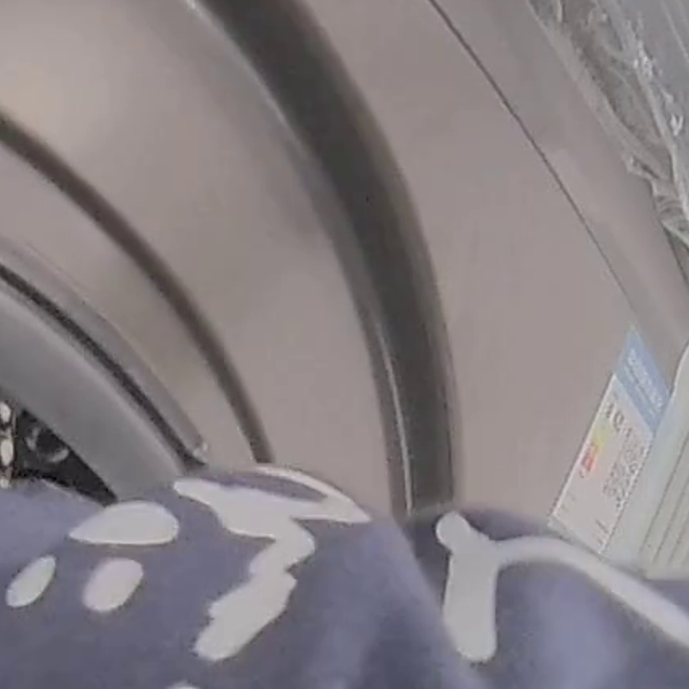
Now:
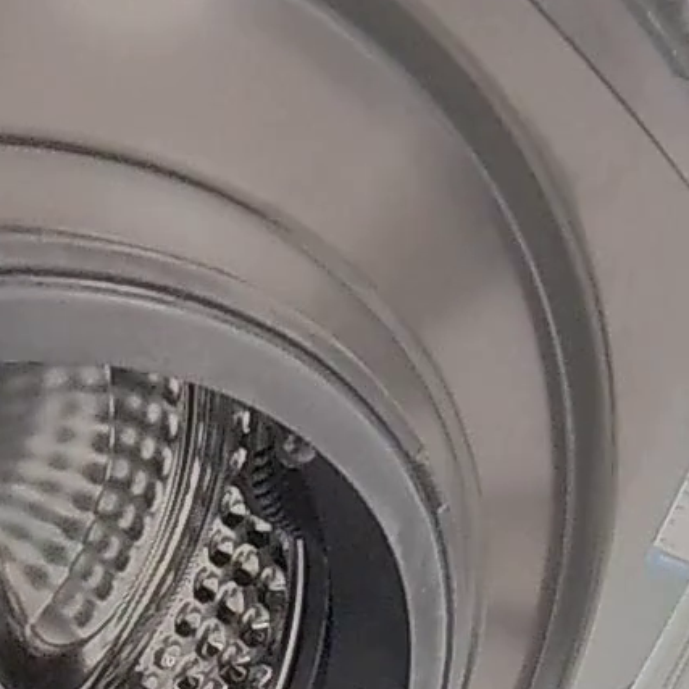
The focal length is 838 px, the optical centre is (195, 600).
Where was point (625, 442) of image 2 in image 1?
[477, 466]
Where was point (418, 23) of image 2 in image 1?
out of view
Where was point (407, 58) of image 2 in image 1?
out of view
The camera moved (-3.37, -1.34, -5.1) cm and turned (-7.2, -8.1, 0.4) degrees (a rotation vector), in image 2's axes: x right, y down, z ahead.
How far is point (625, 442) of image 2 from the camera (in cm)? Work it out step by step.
Same point in image 1: (477, 466)
Lens distortion: too large to triangulate
Depth ≈ 26.1 cm
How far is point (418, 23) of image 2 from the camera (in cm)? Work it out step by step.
Same point in image 1: out of view, so can't triangulate
Depth ≈ 14.7 cm
